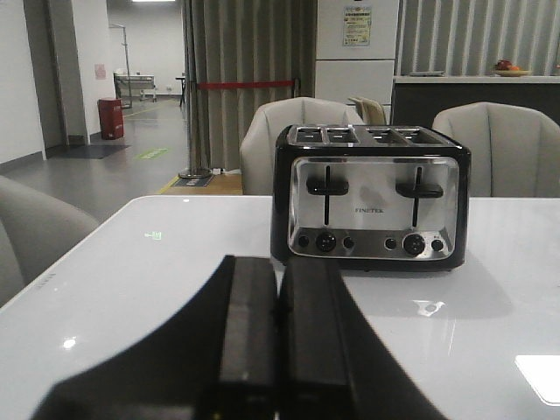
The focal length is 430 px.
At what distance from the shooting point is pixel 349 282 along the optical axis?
0.564 meters

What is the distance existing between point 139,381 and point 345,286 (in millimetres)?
53

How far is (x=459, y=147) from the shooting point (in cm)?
54.6

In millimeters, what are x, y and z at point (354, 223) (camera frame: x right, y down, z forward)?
(98, 44, 568)

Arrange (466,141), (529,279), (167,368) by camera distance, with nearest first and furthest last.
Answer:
(167,368) < (529,279) < (466,141)

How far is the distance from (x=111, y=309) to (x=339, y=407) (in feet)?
1.598

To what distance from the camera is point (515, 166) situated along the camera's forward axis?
1353mm

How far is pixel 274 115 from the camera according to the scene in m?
1.526

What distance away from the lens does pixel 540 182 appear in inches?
52.10

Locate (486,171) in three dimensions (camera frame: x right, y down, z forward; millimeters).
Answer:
(653, -59, 1373)

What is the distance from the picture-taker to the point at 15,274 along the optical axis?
0.666m

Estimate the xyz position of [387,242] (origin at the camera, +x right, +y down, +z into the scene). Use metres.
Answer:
(0.140, 0.069, 0.565)

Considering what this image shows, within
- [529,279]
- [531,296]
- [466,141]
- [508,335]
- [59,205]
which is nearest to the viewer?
[508,335]

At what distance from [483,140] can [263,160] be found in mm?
710

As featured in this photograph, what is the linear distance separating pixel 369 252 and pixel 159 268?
28.8 cm

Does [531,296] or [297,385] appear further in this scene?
[531,296]

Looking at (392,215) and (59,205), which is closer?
(392,215)

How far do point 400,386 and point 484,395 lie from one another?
36.7 centimetres

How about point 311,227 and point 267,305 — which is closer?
point 267,305

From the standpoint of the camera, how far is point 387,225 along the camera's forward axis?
1.856 feet

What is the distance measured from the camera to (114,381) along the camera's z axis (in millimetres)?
64

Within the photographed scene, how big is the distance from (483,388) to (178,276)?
37.7 centimetres

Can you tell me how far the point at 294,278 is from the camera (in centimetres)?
10.4
